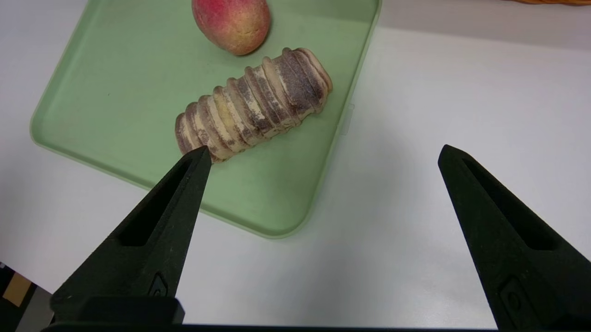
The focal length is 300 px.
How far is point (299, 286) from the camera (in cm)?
25.4
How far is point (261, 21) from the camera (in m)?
0.282
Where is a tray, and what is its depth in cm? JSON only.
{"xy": [116, 92], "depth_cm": 35.8}
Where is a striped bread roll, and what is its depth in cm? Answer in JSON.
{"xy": [254, 103], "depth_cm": 25.7}
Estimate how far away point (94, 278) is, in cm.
6.4
